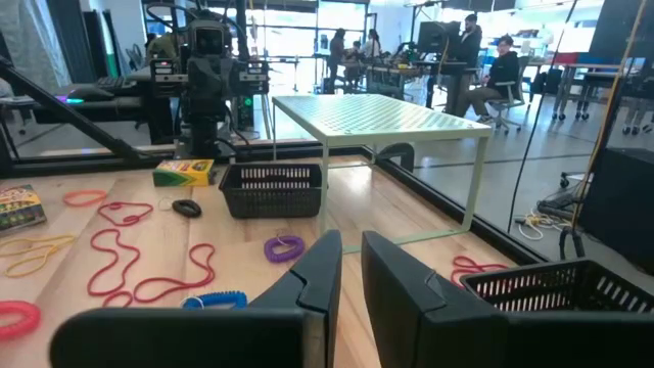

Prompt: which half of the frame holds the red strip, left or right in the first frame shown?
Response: left

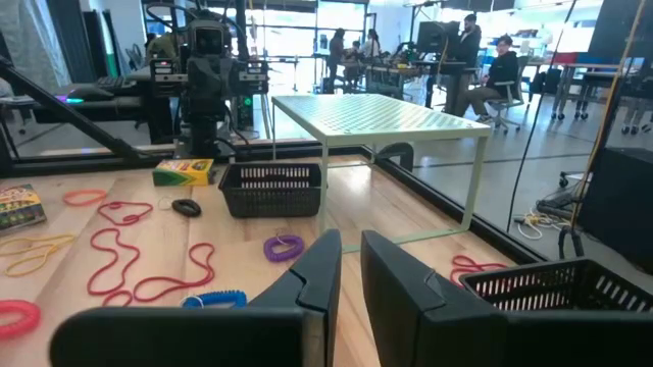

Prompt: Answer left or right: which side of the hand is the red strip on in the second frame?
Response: left

